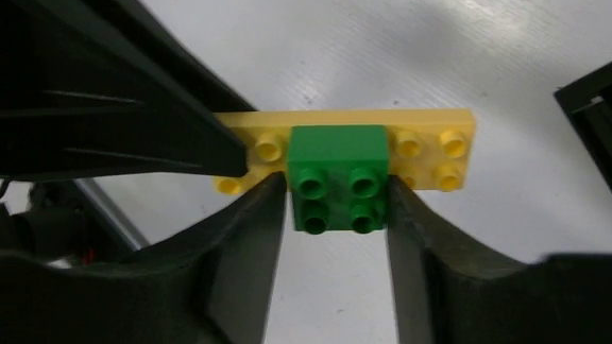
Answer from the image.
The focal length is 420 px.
If the picture were reflected across its vertical centre line, is the yellow brick located at (430, 140) then to the right or left of the lime-green brick located at (338, 164)?
left
If I tell someone standing where the camera is to look right of the yellow brick located at (430, 140) to find the lime-green brick located at (338, 164), is that correct advice?
no
